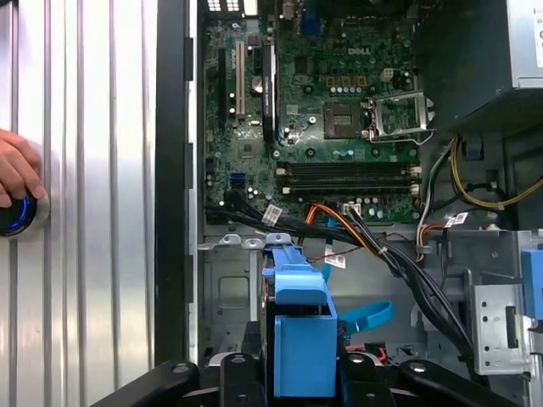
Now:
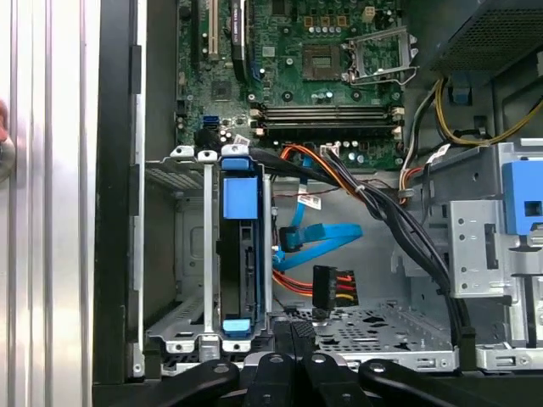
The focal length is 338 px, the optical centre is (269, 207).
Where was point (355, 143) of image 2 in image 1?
[375, 200]
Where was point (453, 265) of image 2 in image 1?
[477, 344]
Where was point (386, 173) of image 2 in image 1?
[403, 225]
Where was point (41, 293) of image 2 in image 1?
[76, 340]
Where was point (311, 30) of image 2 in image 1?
[333, 90]
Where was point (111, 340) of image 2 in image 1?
out of view
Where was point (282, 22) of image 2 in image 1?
[304, 81]
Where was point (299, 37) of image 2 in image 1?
[321, 96]
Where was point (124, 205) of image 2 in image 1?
[180, 293]
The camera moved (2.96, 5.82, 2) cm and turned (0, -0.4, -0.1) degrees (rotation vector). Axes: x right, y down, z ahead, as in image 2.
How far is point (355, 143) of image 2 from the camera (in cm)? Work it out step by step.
Match in image 1: (375, 200)
Lens distortion: small
Without the rotation = (375, 200) rotated by (0, 0.4, 0.1) degrees = (378, 200)
Shift in y = 200 - 143 = 57 px
Pixels from centre = 200 - 207 = -7 px
Depth = (focal length × move down - pixels from centre × move ahead) / shift = (338 × 5.82 - (-7) × 2) / 57 = (1967.16 - (-14)) / 57 = 1981.16 / 57 = 34.8 cm
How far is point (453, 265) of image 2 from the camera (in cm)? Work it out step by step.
Match in image 1: (477, 344)
Lens distortion: small
Without the rotation = (477, 344) rotated by (0, 0.4, 0.1) degrees = (480, 345)
Shift in y = 345 - 265 = 80 px
Pixels from centre = 345 - 207 = 138 px
Depth = (focal length × move down - pixels from centre × move ahead) / shift = (338 × 5.82 - 138 × 2) / 80 = (1967.16 - 276) / 80 = 1691.16 / 80 = 21.1 cm
